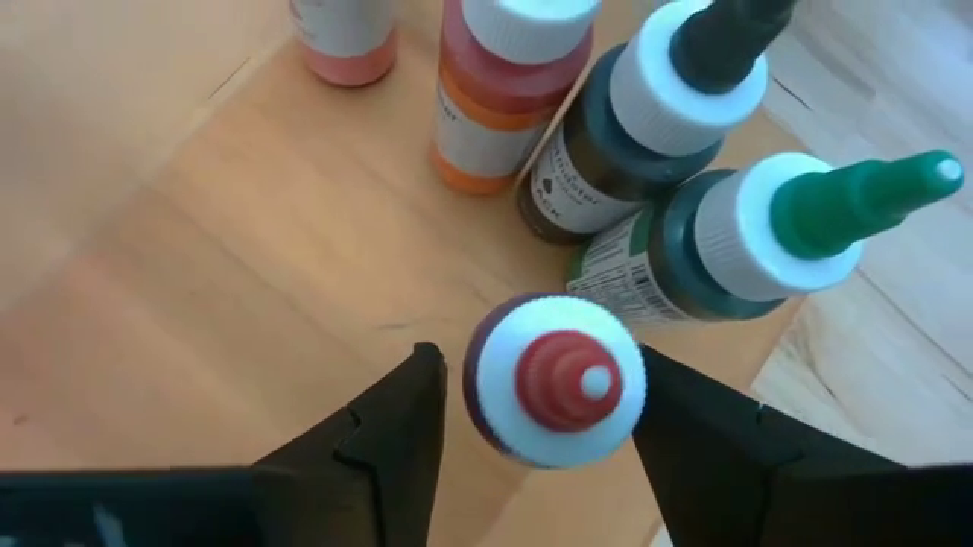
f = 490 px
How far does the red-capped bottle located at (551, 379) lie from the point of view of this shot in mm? 72
